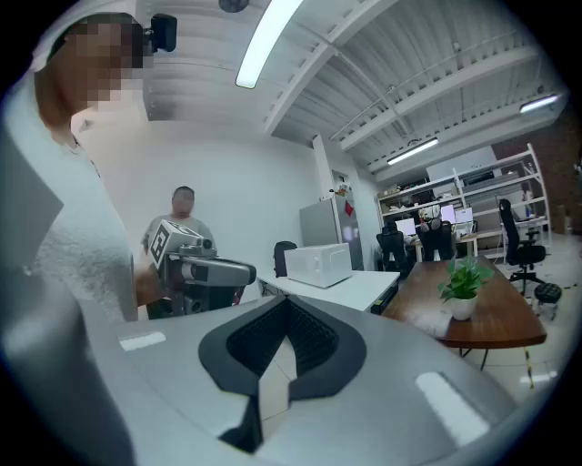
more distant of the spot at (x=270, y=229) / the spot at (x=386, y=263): spot at (x=386, y=263)
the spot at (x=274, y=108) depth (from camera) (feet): 5.0
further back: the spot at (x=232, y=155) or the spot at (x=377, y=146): spot at (x=377, y=146)
